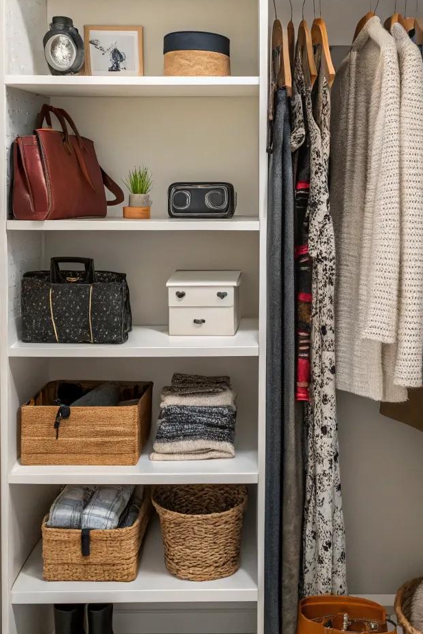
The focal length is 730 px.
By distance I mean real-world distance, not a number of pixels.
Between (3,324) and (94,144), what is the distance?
69cm

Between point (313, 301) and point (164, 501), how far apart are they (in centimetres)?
78

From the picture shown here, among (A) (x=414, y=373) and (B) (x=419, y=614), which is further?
(B) (x=419, y=614)

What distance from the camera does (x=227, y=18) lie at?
216 centimetres

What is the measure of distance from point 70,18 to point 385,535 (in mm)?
1853

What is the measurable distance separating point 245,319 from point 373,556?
0.89 metres

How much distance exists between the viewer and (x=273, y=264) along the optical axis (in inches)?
74.0

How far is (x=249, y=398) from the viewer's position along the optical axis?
7.56 feet

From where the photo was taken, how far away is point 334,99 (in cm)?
197

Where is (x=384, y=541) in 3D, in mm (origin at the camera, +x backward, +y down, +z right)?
(-2387, 724, 560)

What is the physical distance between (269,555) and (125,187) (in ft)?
3.77

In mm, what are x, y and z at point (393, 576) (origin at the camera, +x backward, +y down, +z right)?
(-2399, 836, 590)

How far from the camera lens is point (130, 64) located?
2162mm

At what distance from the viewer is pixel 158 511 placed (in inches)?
79.0

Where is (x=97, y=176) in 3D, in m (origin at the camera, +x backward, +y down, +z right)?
(-2.03, -0.39, -0.32)

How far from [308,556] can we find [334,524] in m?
0.12

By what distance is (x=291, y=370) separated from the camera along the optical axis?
6.24 ft

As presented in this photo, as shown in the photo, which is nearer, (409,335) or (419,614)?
(409,335)

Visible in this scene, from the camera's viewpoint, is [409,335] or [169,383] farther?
[169,383]

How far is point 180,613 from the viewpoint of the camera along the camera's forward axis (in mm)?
2372

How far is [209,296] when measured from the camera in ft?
6.34
